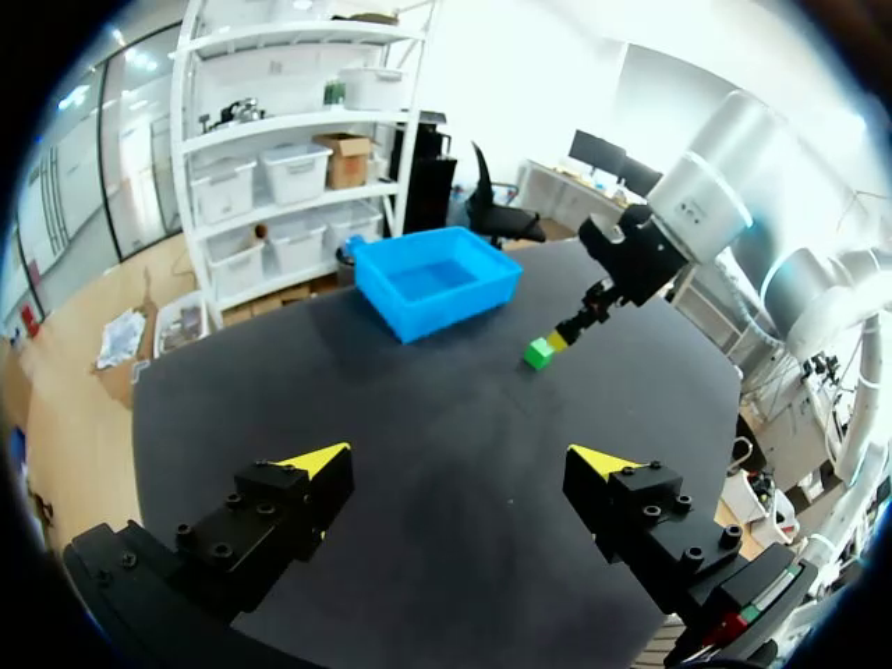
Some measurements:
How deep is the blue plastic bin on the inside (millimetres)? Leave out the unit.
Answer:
69
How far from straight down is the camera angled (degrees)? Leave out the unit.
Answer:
47
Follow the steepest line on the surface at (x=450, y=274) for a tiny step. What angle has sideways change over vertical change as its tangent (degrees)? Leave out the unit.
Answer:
87
